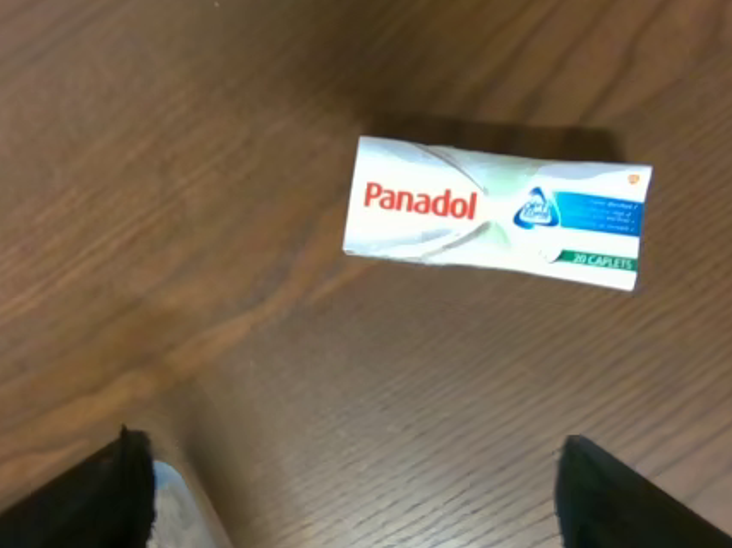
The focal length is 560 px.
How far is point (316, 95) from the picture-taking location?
273 millimetres

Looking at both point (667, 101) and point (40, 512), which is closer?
point (40, 512)

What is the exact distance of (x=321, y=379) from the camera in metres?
0.271

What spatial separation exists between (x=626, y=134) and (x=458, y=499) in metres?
0.184

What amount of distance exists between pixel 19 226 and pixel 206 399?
0.142 metres

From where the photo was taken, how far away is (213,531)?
27.6 cm

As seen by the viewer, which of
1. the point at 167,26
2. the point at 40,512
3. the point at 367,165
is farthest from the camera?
the point at 167,26

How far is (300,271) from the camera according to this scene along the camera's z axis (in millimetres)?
274

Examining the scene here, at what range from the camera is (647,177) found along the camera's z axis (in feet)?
0.730

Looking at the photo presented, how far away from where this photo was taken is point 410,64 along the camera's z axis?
0.267 m

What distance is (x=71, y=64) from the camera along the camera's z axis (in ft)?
0.966

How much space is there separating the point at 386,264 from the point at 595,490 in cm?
19.1

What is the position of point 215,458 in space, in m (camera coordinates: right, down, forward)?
(-0.076, 0.093, 0.279)

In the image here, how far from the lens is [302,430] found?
0.273m

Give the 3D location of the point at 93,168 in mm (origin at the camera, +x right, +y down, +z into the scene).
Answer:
(-145, -56, 292)

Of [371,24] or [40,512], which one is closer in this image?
[40,512]

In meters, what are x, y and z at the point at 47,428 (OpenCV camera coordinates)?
(-0.172, 0.084, 0.294)

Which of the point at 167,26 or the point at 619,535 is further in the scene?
the point at 167,26

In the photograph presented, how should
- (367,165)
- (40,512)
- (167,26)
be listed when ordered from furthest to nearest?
(167,26) > (367,165) > (40,512)

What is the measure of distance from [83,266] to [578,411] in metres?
0.259

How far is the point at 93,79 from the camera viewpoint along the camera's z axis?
0.292 m

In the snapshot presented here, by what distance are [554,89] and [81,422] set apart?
0.953 feet

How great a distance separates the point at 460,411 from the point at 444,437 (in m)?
0.014
